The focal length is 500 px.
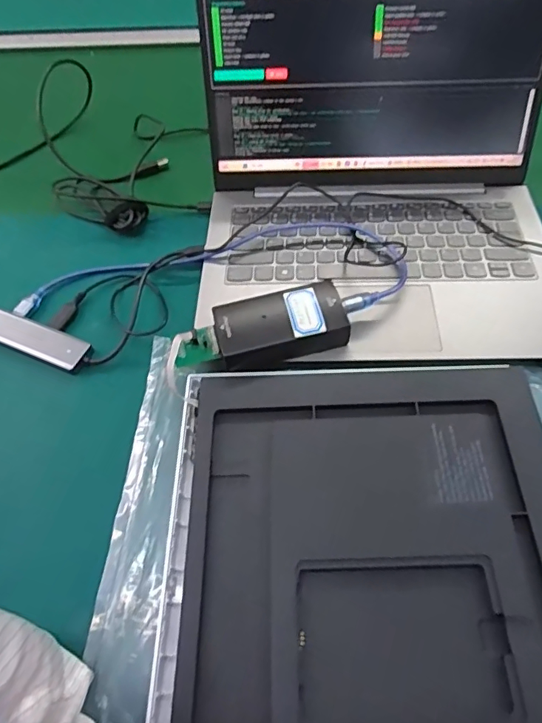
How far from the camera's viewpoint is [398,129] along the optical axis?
49.2 centimetres

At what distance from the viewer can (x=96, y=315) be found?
0.454 m

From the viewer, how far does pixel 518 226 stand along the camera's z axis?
0.473 m

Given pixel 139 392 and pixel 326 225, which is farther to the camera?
pixel 326 225

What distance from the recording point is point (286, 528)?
324 mm

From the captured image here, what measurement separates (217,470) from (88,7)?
4.066 feet

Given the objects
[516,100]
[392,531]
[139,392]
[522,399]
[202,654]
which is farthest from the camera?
[516,100]

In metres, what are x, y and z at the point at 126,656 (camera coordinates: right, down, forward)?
(-0.087, 0.179, 0.309)

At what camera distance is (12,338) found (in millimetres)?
442

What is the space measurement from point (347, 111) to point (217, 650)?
0.468 meters

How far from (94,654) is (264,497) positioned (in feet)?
0.457

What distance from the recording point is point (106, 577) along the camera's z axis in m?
0.337

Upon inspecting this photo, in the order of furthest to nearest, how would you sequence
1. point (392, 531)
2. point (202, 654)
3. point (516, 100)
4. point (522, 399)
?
point (516, 100) > point (522, 399) > point (392, 531) > point (202, 654)

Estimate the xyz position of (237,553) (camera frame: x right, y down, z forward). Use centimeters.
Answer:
(-2.1, 12.2, 32.1)

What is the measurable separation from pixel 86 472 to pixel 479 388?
0.990 ft

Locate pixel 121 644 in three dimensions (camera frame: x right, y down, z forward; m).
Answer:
(-0.092, 0.175, 0.314)

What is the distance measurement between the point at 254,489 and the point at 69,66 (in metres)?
0.543

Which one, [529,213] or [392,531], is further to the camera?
[529,213]

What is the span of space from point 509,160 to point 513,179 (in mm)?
21

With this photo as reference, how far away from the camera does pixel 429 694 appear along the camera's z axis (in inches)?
10.94

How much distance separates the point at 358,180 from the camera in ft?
1.685

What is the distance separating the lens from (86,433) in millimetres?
399

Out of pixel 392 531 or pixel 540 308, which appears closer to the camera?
pixel 392 531
